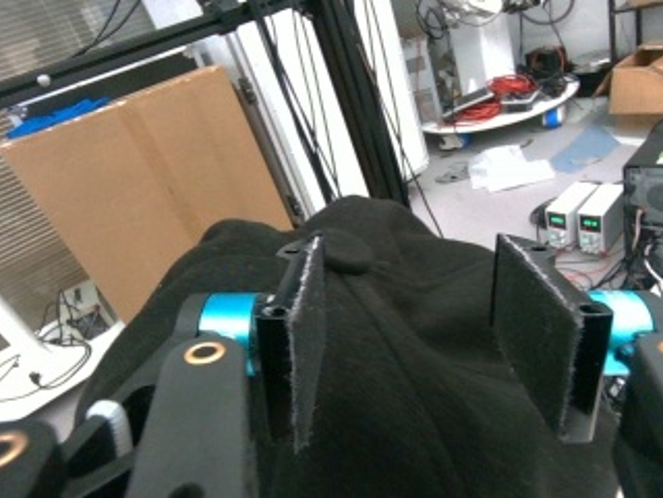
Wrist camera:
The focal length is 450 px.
Question: Is the separation between pixel [492, 50] and the camera under 2 meters?
(A) No (B) Yes
Answer: (A)

Question: What's the z-distance of pixel [187, 189] from the camera?
(A) 1.63 meters (B) 0.94 meters (C) 2.81 meters (D) 0.55 meters
Answer: (A)

Question: How far is pixel [448, 100] from where the picture was taken?
(A) 1.65 meters (B) 2.69 meters
Answer: (B)

